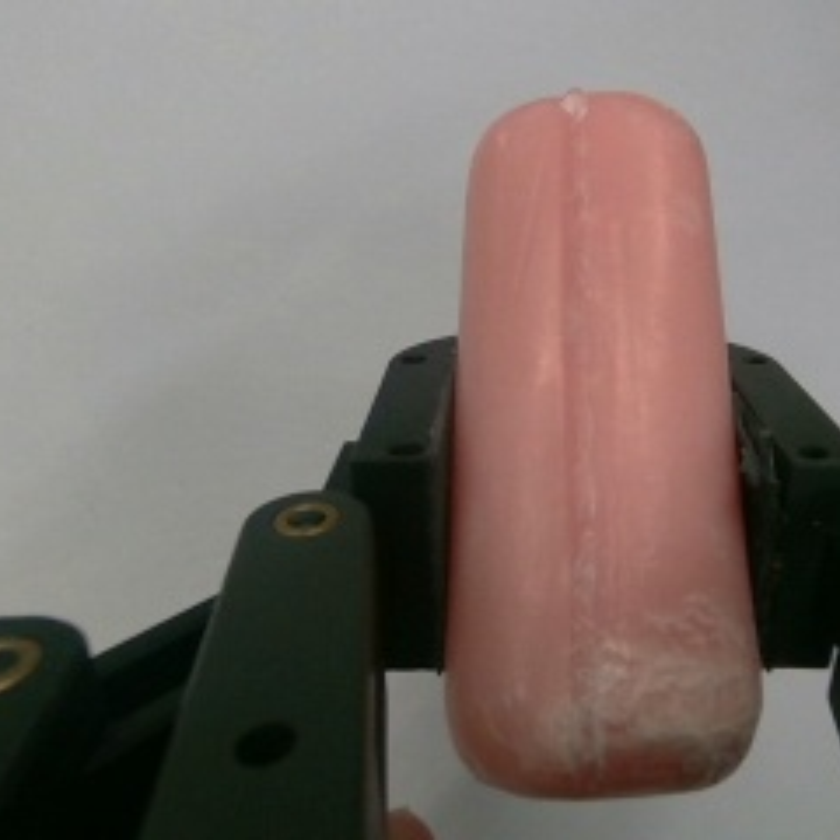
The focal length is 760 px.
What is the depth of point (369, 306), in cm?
19.5
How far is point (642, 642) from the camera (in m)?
0.075
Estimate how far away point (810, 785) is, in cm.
16.3
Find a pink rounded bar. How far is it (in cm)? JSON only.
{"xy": [603, 656], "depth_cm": 7.4}
